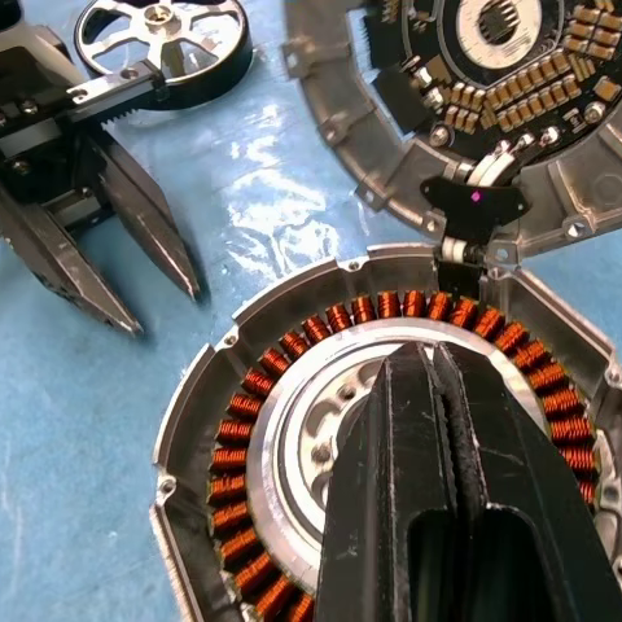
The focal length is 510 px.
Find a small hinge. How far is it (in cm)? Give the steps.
Position in the image: (471, 239)
Edge pixels: (467, 247), (475, 186)
Apparent span = √((475 - 467)² + (247 - 186)²) = 62 px
Actual span ≈ 1.4 cm
Depth = focal length · actual span / apparent span = 510 · 1.4 / 62 = 11.5 cm
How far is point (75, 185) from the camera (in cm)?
17.5
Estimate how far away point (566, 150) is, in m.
0.10
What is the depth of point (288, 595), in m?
0.09
